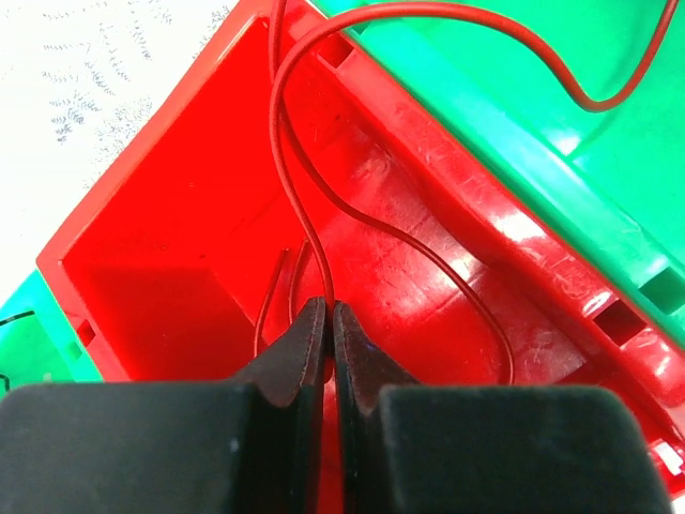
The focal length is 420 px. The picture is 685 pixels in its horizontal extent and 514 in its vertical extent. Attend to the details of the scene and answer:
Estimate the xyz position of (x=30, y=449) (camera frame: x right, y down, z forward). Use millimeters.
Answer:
(-22, 14, 31)

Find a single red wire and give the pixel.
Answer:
(279, 118)

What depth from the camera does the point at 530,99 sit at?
0.16 meters

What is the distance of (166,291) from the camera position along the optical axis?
0.17 meters

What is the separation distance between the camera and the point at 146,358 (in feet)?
0.44

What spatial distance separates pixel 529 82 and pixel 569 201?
0.314 feet

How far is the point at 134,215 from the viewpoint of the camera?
0.467ft

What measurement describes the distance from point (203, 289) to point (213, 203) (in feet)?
0.14

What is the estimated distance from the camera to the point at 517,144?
8.9cm

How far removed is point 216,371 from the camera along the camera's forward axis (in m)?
0.15

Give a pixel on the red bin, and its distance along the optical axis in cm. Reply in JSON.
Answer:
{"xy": [161, 213], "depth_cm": 15.1}

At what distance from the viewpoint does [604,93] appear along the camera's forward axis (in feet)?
0.49

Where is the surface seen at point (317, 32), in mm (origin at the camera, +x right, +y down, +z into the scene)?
(-4, -55, 100)

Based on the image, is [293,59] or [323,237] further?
[323,237]

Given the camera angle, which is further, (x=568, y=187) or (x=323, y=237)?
(x=323, y=237)

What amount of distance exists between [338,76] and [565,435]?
9.7 cm

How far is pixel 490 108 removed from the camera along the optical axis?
0.299ft

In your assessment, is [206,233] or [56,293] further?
[206,233]

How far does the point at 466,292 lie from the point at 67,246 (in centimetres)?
14.1
